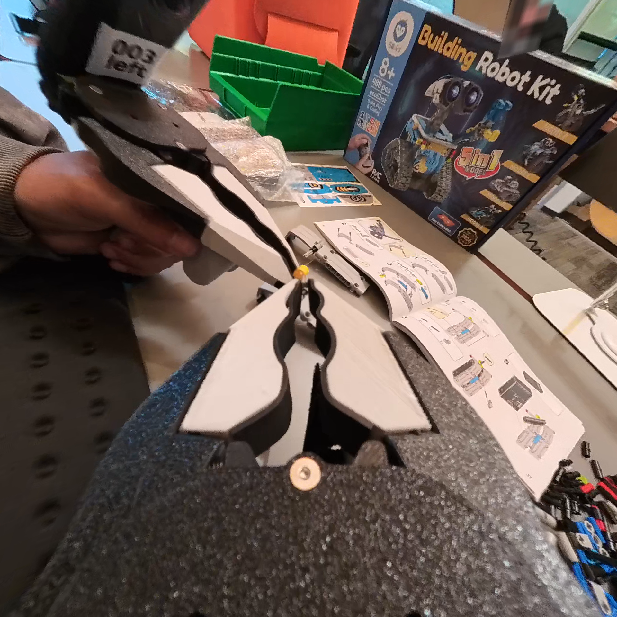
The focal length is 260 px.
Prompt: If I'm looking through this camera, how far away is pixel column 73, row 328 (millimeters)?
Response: 176 mm

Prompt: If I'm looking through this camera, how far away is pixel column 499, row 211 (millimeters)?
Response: 385 mm

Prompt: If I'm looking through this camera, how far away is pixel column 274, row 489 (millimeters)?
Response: 49 mm

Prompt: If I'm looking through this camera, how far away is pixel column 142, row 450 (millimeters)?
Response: 59 mm

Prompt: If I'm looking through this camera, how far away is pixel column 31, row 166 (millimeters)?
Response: 156 mm

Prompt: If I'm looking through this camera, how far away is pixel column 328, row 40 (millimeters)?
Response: 593 mm

